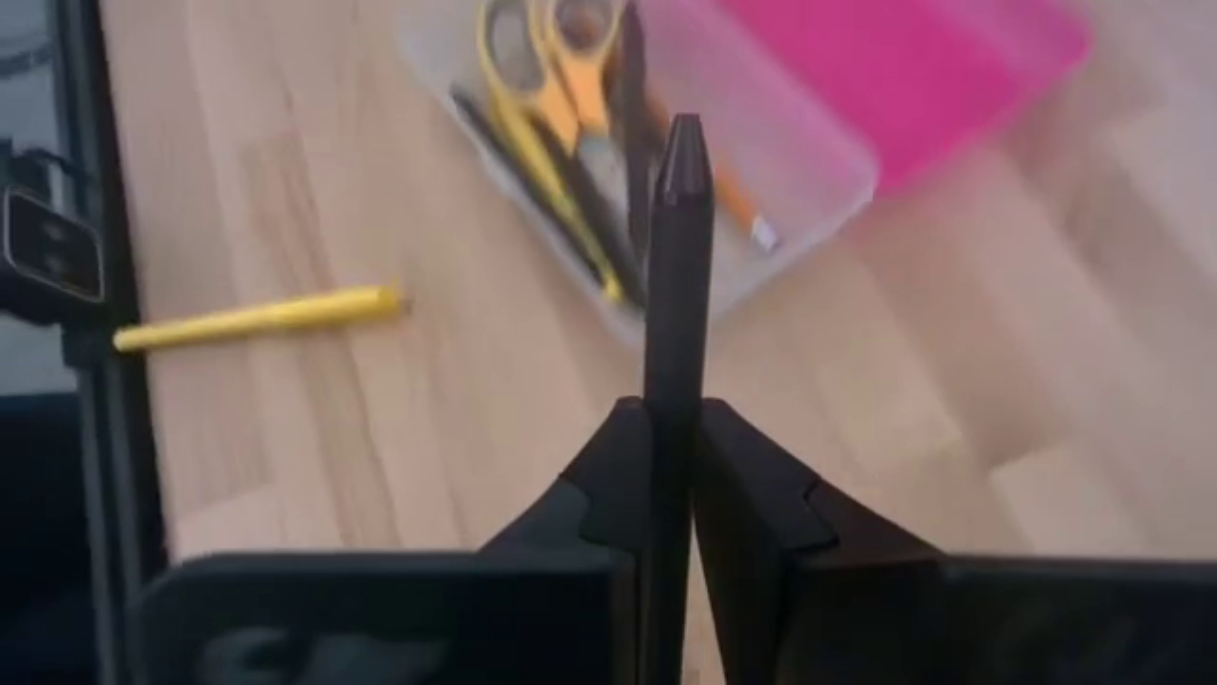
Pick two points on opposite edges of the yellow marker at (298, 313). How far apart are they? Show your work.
Real size: about 13.8 cm
Edge pixels: (113, 342), (402, 297)
Size in pixels = sqrt((402 - 113)^2 + (342 - 297)^2) = 292 px
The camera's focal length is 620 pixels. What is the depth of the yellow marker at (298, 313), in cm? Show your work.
Depth = focal length * real size / size in pixels = 620 * 13.8 / 292 = 29.3 cm
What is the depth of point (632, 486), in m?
0.074
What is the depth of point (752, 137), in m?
0.304
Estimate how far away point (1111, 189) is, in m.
0.286
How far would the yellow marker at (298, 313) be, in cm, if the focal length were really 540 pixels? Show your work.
Depth = focal length * real size / size in pixels = 540 * 13.8 / 292 = 25.5 cm
